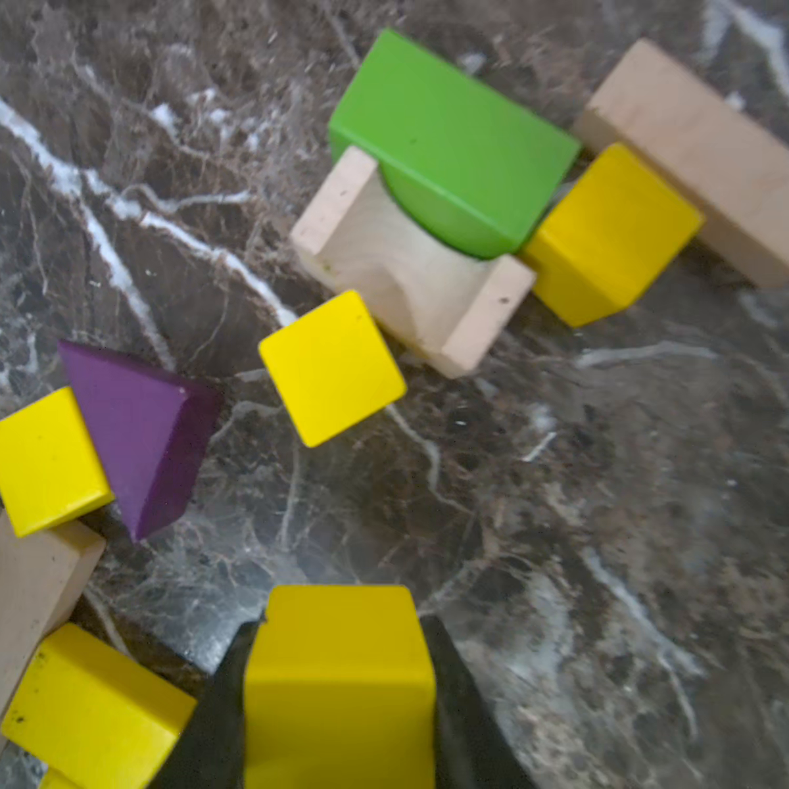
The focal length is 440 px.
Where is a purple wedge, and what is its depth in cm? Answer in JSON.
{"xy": [148, 438], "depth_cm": 12.0}
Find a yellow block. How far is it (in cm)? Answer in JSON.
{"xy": [339, 682], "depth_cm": 7.1}
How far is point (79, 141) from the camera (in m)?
0.156
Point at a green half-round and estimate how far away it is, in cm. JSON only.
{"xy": [448, 143], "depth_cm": 11.6}
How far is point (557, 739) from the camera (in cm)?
13.6
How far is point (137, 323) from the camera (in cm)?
15.2
